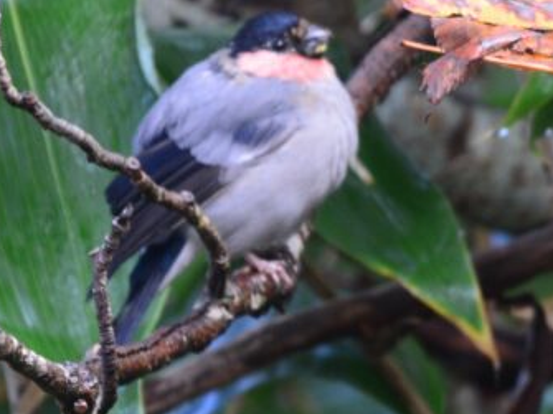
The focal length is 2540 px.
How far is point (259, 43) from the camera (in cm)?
116.7
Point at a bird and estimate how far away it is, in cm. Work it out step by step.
Pixel: (235, 154)
Endpoints: (116, 338), (327, 32)
Span in the image = √((327 − 116)² + (338 − 32)²) = 372 px
Physical span ≈ 16.4 cm
Depth = focal length × physical span / span in the image = 2540 × 16.4 / 372 = 112.0 cm
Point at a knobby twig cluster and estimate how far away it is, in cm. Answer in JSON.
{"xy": [106, 355], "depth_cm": 78.9}
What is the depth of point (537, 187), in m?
1.278
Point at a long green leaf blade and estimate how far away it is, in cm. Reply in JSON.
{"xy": [9, 157], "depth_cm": 103.7}
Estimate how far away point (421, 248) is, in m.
1.114
